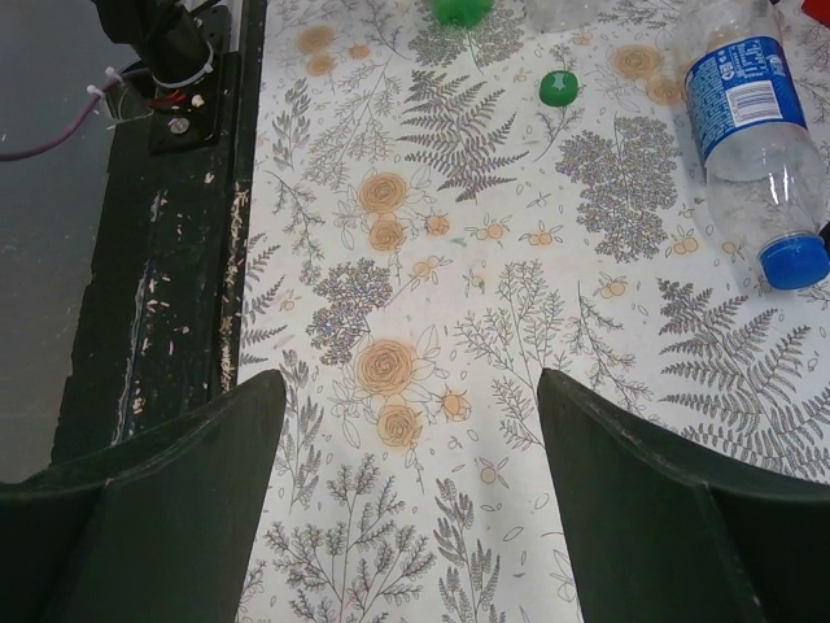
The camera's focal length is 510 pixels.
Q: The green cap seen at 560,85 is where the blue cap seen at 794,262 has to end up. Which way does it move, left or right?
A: Left.
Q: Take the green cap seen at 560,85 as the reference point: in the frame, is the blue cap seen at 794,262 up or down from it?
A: Down.
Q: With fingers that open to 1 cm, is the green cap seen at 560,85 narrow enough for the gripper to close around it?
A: No.
